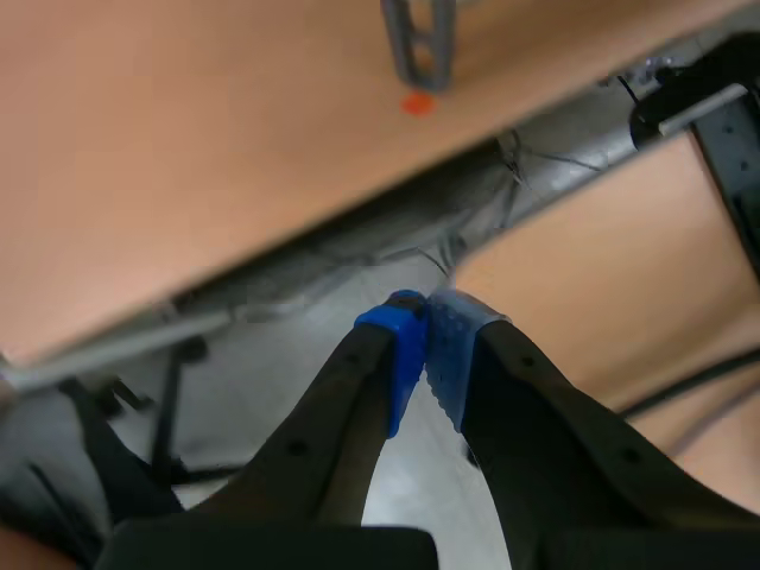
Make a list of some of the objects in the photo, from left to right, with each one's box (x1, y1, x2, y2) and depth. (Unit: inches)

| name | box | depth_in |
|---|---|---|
| black office chair | [59, 338, 243, 521] | 29.3 |
| orange round sticker | [401, 91, 435, 116] | 16.2 |

